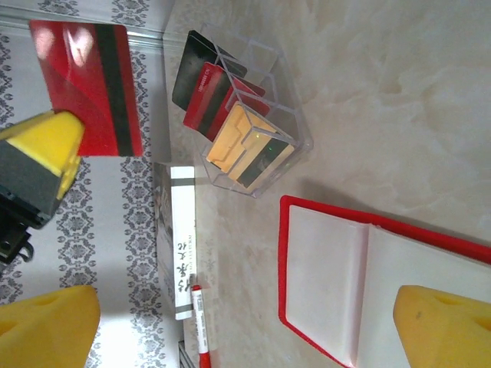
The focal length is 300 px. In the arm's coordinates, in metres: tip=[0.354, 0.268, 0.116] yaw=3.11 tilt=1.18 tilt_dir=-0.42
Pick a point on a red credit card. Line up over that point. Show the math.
Red credit card: pixel (84, 57)
Spot straight below the gripper: (446, 257)
Error right in the image ≈ -0.128 m
Error up in the image ≈ 0.106 m
Image right, in the arm's axes = (cos(yaw), sin(yaw)) = (cos(3.11), sin(3.11)) = (-1.000, 0.032)
Image up, in the arm's axes = (-sin(yaw), cos(yaw)) = (-0.032, -1.000)
Move = error right * image right + error up * image up = -0.128 * (-1.000, 0.032) + 0.106 * (-0.032, -1.000) = (0.125, -0.110) m
Target = tip + move = (0.354, 0.268) + (0.125, -0.110) = (0.479, 0.158) m
Distance to move = sqrt(0.125^2 + (-0.110)^2) = 0.167 m
Lined up before the move (within 0.02 m)? 0.167 >= 0.02, so no
